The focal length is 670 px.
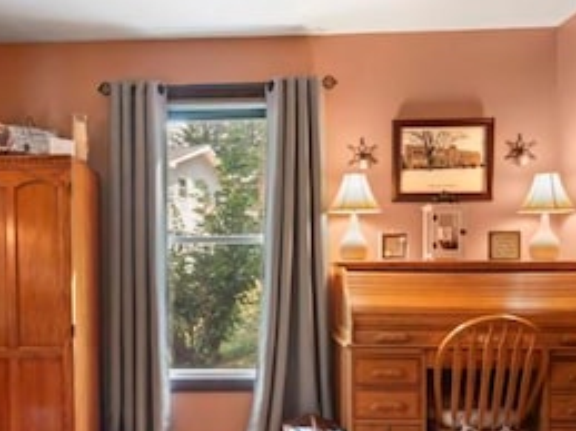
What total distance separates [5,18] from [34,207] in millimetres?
1113

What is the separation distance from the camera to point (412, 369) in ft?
10.5

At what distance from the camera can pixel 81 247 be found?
3.32m

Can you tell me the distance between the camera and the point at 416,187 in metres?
3.96

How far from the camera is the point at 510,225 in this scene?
3.99 m

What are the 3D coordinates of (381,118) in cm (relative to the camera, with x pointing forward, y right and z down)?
(400, 51, -53)

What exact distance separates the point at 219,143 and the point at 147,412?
1637mm

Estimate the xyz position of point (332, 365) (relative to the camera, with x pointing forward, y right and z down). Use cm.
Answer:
(378, 24, 86)

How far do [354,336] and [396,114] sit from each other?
143 centimetres

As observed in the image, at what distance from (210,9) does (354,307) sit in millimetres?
1694

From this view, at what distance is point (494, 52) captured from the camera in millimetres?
4052

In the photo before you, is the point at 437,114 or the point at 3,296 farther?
the point at 437,114

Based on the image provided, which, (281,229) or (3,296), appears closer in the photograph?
(3,296)

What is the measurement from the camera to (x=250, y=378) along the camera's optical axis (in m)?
3.88

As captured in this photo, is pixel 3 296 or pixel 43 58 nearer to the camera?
pixel 3 296

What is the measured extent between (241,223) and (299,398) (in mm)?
1090

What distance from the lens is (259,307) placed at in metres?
3.90

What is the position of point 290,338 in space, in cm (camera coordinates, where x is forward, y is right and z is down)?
(377, 0, 71)

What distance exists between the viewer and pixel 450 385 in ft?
10.8

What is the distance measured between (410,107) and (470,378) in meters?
1.65

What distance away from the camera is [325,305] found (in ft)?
12.3
